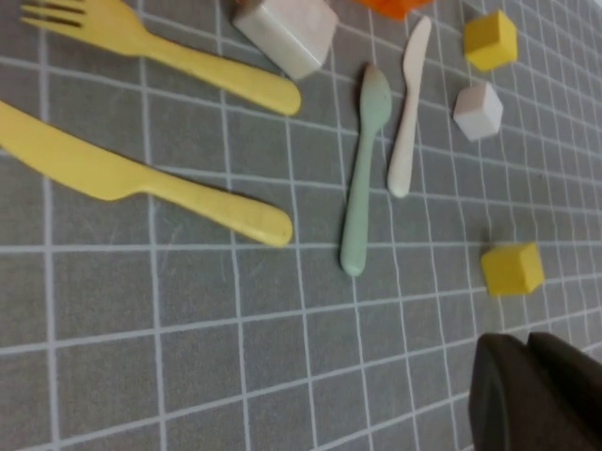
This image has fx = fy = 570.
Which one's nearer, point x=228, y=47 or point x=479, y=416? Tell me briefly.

Point x=479, y=416 is closer to the camera.

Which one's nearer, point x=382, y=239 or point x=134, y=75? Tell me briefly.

Point x=134, y=75 is closer to the camera.

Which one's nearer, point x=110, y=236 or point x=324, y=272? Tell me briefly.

Point x=110, y=236 is closer to the camera.

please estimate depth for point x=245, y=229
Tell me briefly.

Looks like 31.1 cm.

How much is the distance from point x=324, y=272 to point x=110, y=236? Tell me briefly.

Close to 14.2 cm.

